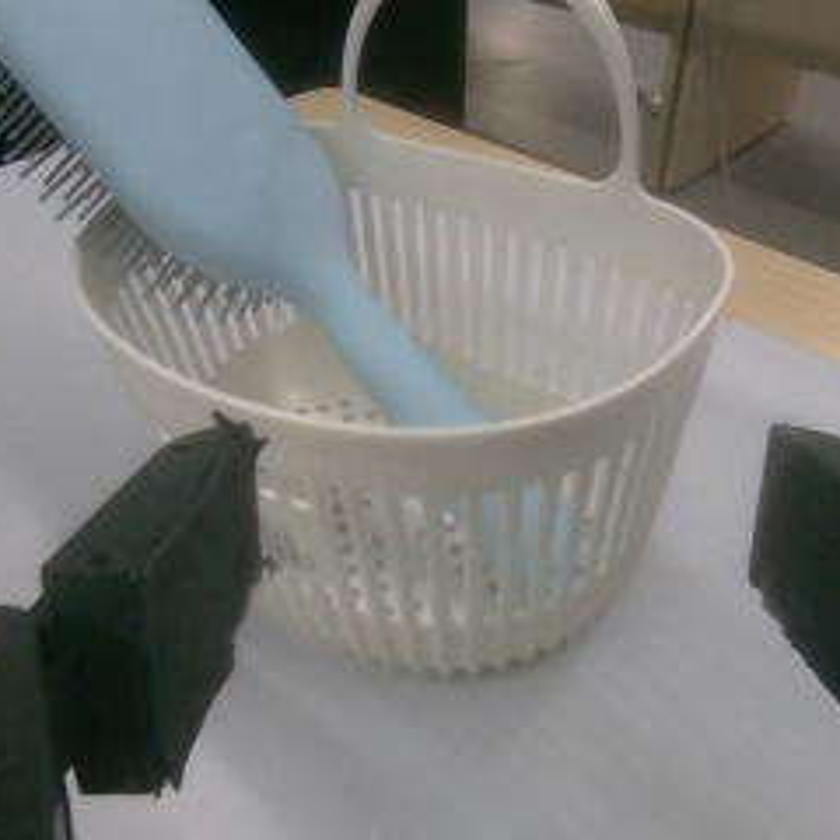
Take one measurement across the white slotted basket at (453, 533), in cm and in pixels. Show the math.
True size: about 16.5 cm
Edge pixels: (322, 126), (612, 593)
Size in pixels = sqrt((612 - 322)^2 + (593 - 126)^2) = 550 px
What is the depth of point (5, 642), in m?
0.062
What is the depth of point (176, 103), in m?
0.178
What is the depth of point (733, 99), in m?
1.792
